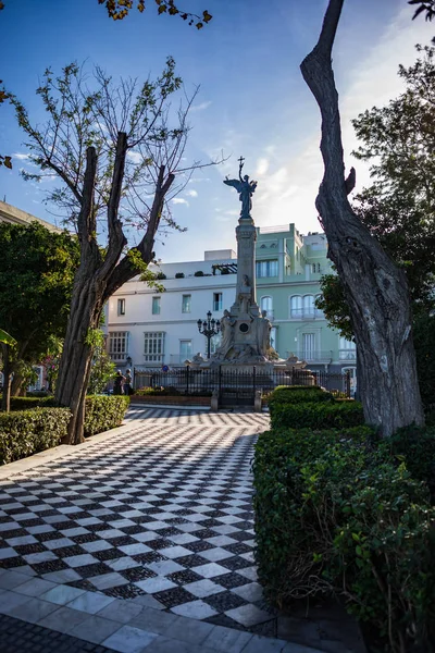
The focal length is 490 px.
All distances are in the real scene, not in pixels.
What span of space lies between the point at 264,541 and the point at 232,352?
23433 mm

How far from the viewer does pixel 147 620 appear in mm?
3119

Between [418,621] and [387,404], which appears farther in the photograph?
[387,404]

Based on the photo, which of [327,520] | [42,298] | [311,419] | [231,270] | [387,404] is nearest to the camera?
[327,520]

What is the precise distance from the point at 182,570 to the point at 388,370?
3298 millimetres

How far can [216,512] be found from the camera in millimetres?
5781

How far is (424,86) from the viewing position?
1231cm

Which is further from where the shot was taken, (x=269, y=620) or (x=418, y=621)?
(x=269, y=620)

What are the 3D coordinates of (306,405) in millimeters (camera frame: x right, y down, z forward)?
(1658, 1475, 9242)

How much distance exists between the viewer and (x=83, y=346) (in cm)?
1091

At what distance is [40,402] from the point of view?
11.2 metres

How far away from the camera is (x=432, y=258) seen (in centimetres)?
1419

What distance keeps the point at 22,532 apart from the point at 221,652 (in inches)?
117

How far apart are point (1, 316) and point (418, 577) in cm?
1299

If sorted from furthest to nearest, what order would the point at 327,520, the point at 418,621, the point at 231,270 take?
the point at 231,270 > the point at 327,520 > the point at 418,621

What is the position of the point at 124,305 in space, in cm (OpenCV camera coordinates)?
(-908, -207, 4828)

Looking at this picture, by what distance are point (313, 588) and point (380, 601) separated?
0.79 meters

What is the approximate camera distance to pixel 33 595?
3484 millimetres

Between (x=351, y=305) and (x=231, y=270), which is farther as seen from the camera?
(x=231, y=270)

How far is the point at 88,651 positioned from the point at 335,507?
161 cm

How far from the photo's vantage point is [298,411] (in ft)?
28.7

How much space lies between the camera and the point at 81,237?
11188 mm

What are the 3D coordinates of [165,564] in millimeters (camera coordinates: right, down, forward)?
(-434, 1995, 4148)
